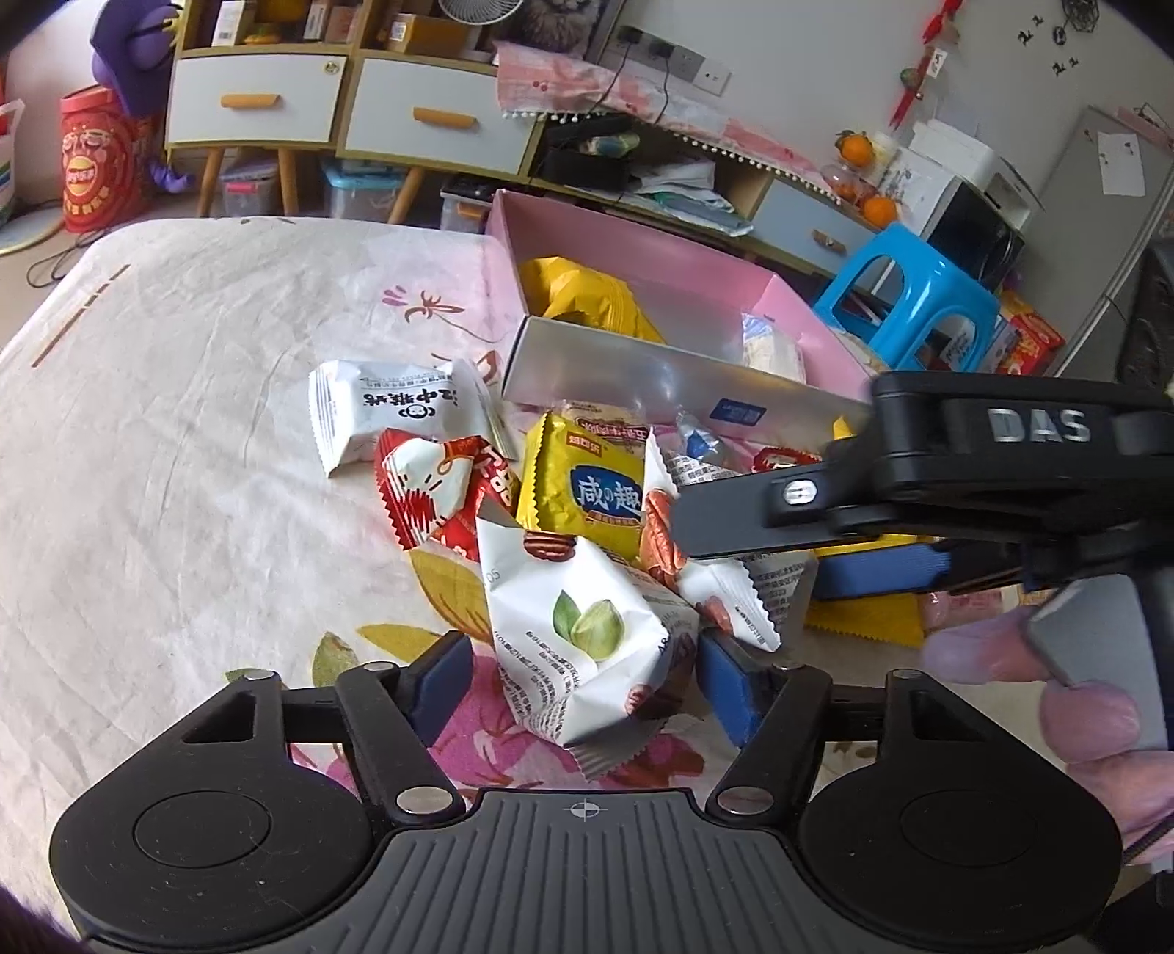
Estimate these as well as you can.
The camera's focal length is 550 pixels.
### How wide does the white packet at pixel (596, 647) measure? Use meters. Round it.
Roughly 0.06m

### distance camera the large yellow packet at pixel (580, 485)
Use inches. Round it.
Roughly 7in

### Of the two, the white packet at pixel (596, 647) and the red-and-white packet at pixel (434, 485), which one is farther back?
The red-and-white packet

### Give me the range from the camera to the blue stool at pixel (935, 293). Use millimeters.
Roughly 909mm

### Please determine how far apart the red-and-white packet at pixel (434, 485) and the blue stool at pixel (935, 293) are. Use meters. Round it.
Roughly 1.16m

